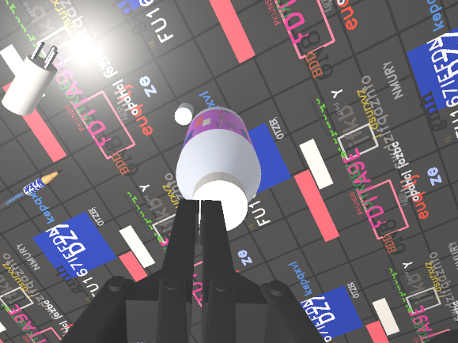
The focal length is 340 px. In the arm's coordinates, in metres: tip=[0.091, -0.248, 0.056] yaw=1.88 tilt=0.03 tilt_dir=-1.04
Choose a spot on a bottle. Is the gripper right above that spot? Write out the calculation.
Bottle: pixel (219, 163)
Where the gripper would land: (201, 189)
Error right in the image ≈ 0.008 m
Error up in the image ≈ 0.007 m
Image right, in the arm's axes = (cos(yaw), sin(yaw)) = (cos(1.88), sin(1.88)) = (-0.304, 0.953)
Image up, in the arm's axes = (-sin(yaw), cos(yaw)) = (-0.953, -0.304)
Move = error right × image right + error up × image up = 0.008 × (-0.304, 0.953) + 0.007 × (-0.953, -0.304) = (-0.009, 0.005) m
Goal = tip + move = (0.091, -0.248) + (-0.009, 0.005) = (0.082, -0.243) m
Distance to move = √((-0.009)² + 0.005²) = 0.010 m
Lined up (within 0.02 m)? 0.010 < 0.02, so yes
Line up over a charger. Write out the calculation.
Charger: pixel (31, 82)
Where the gripper would land: (201, 189)
Error right in the image ≈ -0.149 m
Error up in the image ≈ 0.038 m
Image right, in the arm's axes = (cos(yaw), sin(yaw)) = (cos(1.88), sin(1.88)) = (-0.304, 0.953)
Image up, in the arm's axes = (-sin(yaw), cos(yaw)) = (-0.953, -0.304)
Move = error right × image right + error up × image up = -0.149 × (-0.304, 0.953) + 0.038 × (-0.953, -0.304) = (0.009, -0.154) m
Goal = tip + move = (0.091, -0.248) + (0.009, -0.154) = (0.100, -0.402) m
Distance to move = √(0.009² + (-0.154)²) = 0.154 m
Lined up before the move (within 0.02 m)? 0.154 ≥ 0.02, so no
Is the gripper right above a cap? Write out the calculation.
Cap: pixel (184, 114)
Where the gripper would land: (201, 189)
Error right in the image ≈ -0.020 m
Error up in the image ≈ 0.016 m
Image right, in the arm's axes = (cos(yaw), sin(yaw)) = (cos(1.88), sin(1.88)) = (-0.304, 0.953)
Image up, in the arm's axes = (-sin(yaw), cos(yaw)) = (-0.953, -0.304)
Move = error right × image right + error up × image up = -0.020 × (-0.304, 0.953) + 0.016 × (-0.953, -0.304) = (-0.009, -0.024) m
Goal = tip + move = (0.091, -0.248) + (-0.009, -0.024) = (0.082, -0.272) m
Distance to move = √((-0.009)² + (-0.024)²) = 0.026 m
Lined up (within 0.02 m)? 0.026 ≥ 0.02, so no
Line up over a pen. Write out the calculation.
Pen: pixel (13, 199)
Where the gripper would land: (201, 189)
Error right in the image ≈ -0.191 m
Error up in the image ≈ -0.080 m
Image right, in the arm's axes = (cos(yaw), sin(yaw)) = (cos(1.88), sin(1.88)) = (-0.304, 0.953)
Image up, in the arm's axes = (-sin(yaw), cos(yaw)) = (-0.953, -0.304)
Move = error right × image right + error up × image up = -0.191 × (-0.304, 0.953) + (-0.080) × (-0.953, -0.304) = (0.134, -0.158) m
Goal = tip + move = (0.091, -0.248) + (0.134, -0.158) = (0.225, -0.406) m
Distance to move = √(0.134² + (-0.158)²) = 0.207 m
Lined up before the move (within 0.02 m)? 0.207 ≥ 0.02, so no
